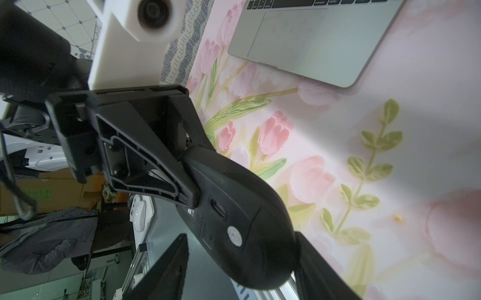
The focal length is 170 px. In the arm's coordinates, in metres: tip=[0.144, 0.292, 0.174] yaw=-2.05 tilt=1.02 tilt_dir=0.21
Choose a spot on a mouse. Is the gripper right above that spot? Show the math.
Mouse: pixel (233, 208)
Where the gripper would land: (239, 242)
Error right in the image ≈ 0.009 m, ignoring height (the point only appears left of the landing spot because of the viewpoint)
Error up in the image ≈ 0.018 m
Image right, in the arm's axes = (cos(yaw), sin(yaw)) = (cos(-2.05), sin(-2.05)) = (-0.461, -0.887)
Image up, in the arm's axes = (-sin(yaw), cos(yaw)) = (0.887, -0.461)
Move = error right × image right + error up × image up = 0.009 × (-0.461, -0.887) + 0.018 × (0.887, -0.461) = (0.012, -0.016) m
Target = tip + move = (0.144, 0.292) + (0.012, -0.016) = (0.156, 0.276) m
Distance to move = √(0.012² + (-0.016)²) = 0.02000 m
Lined up (within 0.02 m)? 0.02000 ≥ 0.02, so no
